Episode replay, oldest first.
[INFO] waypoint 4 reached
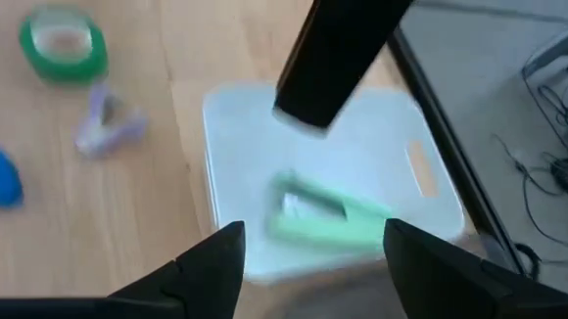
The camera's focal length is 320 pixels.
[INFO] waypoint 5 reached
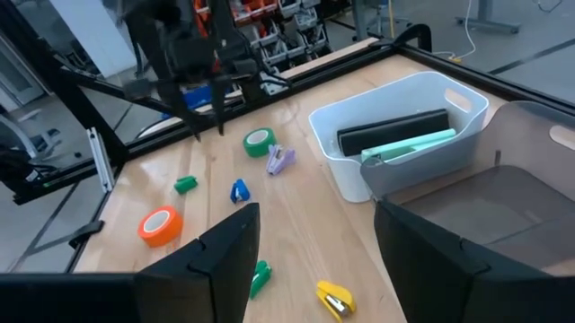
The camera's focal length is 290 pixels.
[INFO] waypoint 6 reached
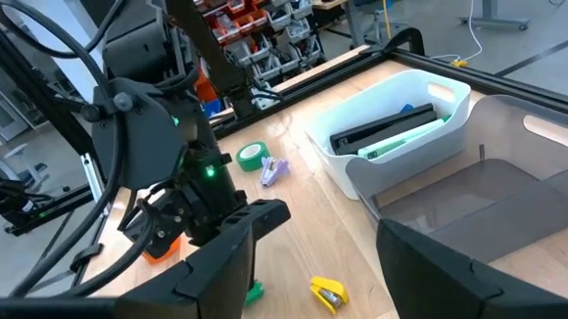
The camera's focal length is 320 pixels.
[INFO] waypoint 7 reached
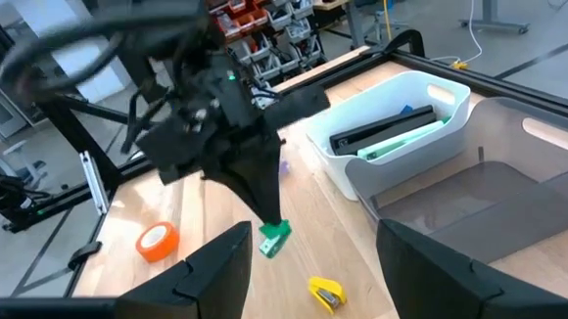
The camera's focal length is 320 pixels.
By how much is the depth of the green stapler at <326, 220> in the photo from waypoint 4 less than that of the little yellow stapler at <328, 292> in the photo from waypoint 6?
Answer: 4.9 centimeters.
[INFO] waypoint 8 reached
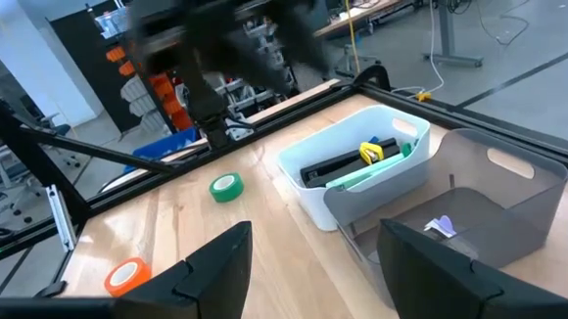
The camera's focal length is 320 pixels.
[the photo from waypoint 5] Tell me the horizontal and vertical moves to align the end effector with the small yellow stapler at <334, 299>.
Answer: Right: 3.2 centimeters and down: 15.9 centimeters.
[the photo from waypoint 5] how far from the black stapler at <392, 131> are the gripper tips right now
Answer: 32.3 centimeters.
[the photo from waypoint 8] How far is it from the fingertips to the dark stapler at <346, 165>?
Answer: 39.1 centimeters.
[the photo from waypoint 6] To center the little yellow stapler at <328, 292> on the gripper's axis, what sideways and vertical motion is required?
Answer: Right: 3.3 centimeters and down: 15.9 centimeters.
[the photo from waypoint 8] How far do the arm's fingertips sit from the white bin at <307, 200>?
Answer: 30.1 centimeters.
